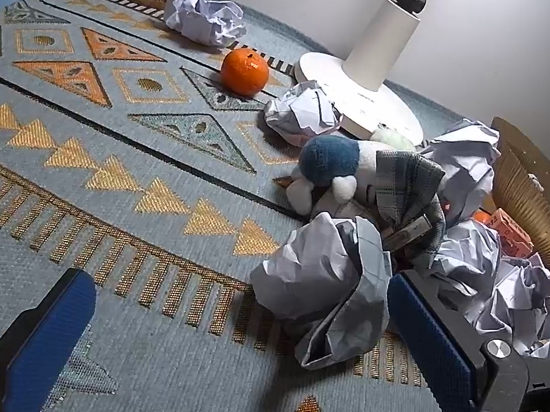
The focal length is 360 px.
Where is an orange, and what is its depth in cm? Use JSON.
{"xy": [243, 71], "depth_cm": 26.6}
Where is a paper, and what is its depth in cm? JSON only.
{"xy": [301, 114], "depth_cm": 23.5}
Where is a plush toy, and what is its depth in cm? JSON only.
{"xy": [336, 163], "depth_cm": 19.0}
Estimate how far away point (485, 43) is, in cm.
36.6
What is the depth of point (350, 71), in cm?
37.1
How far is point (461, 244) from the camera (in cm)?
15.7
